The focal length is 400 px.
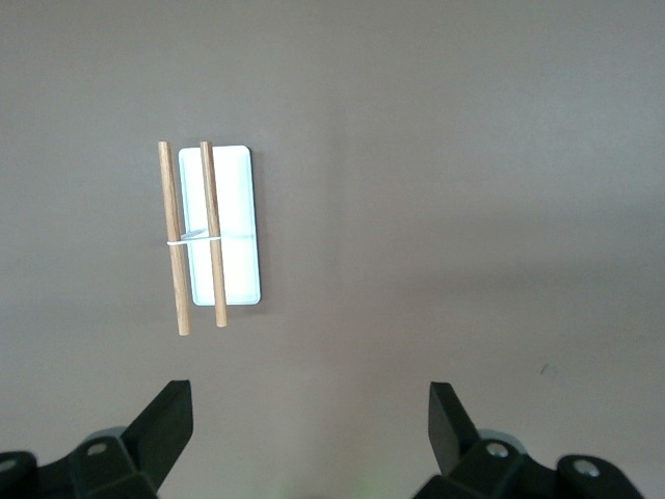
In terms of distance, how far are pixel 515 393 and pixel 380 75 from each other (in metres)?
0.535

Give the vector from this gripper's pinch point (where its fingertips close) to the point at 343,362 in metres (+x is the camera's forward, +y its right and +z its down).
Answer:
(0.481, 0.023, 0.111)

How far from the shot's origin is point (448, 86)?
1.885 ft

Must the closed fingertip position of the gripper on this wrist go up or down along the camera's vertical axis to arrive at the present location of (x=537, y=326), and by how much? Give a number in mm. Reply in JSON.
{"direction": "down", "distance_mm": 52}

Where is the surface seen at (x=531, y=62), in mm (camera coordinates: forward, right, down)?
(566, 277, -271)

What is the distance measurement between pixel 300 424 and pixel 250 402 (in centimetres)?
9.0

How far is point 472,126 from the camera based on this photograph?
582 millimetres

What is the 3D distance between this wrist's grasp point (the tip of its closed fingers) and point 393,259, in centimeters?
46.6

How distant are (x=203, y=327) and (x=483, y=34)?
0.605 meters

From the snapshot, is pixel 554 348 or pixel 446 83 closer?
pixel 446 83

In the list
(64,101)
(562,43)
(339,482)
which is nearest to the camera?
(562,43)

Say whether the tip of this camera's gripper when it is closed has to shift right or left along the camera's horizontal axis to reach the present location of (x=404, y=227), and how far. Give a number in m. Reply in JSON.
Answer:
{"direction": "right", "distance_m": 0.114}

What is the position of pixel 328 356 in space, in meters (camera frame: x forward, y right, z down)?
(0.644, -0.011, 0.163)

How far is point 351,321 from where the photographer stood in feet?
2.079

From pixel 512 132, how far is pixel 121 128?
0.580 m

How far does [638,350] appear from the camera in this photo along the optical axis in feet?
2.052

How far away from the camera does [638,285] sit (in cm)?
61.0

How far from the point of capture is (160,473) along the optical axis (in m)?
0.123

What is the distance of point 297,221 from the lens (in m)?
0.612

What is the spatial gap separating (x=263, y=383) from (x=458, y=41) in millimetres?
595

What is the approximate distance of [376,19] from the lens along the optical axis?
564mm

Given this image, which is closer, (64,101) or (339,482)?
(64,101)

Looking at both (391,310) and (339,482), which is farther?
(339,482)

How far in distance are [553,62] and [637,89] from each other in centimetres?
12.6

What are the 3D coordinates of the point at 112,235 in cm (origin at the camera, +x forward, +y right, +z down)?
(62.6, -34.9, -2.9)

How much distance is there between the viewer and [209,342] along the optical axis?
64.8cm

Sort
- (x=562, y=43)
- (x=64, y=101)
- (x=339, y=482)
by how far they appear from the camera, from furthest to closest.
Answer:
(x=339, y=482), (x=64, y=101), (x=562, y=43)
